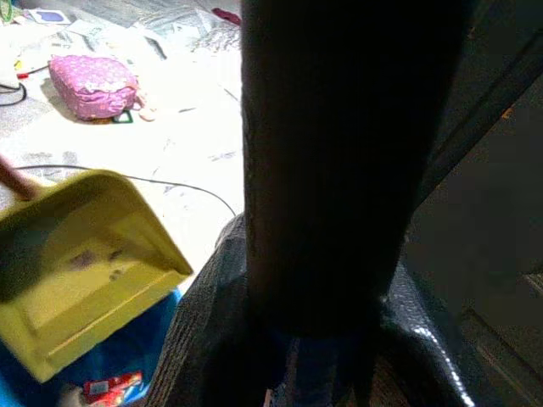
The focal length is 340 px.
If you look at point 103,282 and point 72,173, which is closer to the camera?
point 103,282

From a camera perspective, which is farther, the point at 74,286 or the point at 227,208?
the point at 227,208

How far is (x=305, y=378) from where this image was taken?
0.065m

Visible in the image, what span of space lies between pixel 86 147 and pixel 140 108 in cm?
27.2

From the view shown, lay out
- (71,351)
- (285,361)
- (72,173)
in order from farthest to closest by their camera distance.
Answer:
(72,173) → (71,351) → (285,361)

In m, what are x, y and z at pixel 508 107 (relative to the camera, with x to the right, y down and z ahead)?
(0.214, -0.083, 0.308)

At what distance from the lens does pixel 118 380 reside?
0.664 metres

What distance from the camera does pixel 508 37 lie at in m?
0.281

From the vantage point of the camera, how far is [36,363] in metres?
0.516

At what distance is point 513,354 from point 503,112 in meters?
0.273

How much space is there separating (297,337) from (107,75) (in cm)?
126.0

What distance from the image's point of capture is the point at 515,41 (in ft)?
0.921

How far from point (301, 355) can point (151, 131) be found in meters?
1.224

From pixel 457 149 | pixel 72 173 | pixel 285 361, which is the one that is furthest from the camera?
pixel 72 173

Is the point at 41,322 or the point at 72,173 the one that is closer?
the point at 41,322

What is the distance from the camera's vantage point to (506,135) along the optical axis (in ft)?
1.071

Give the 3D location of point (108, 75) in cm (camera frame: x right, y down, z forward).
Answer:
(-53.2, -40.8, 112.2)

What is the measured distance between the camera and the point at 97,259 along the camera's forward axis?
0.610m

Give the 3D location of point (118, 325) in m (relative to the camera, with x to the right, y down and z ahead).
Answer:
(-0.256, 0.210, 0.576)

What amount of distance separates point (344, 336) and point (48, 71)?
137.7cm

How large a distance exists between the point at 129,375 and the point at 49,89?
997mm

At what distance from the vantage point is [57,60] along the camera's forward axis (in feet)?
3.615

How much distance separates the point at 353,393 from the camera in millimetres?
67
